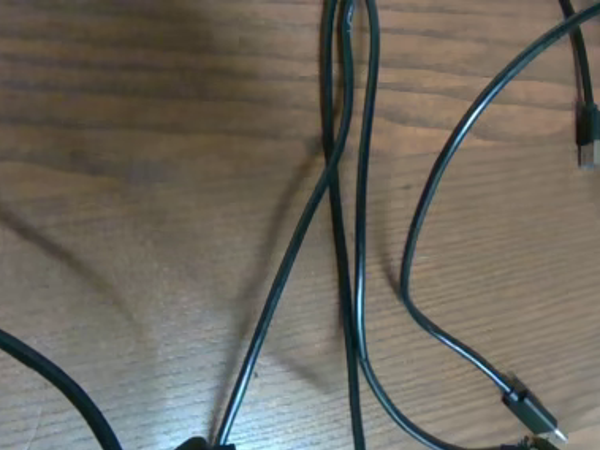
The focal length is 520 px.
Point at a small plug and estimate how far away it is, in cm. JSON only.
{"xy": [589, 116], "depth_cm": 29.5}
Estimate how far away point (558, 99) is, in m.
0.29
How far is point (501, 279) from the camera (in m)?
0.28
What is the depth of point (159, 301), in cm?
21.4
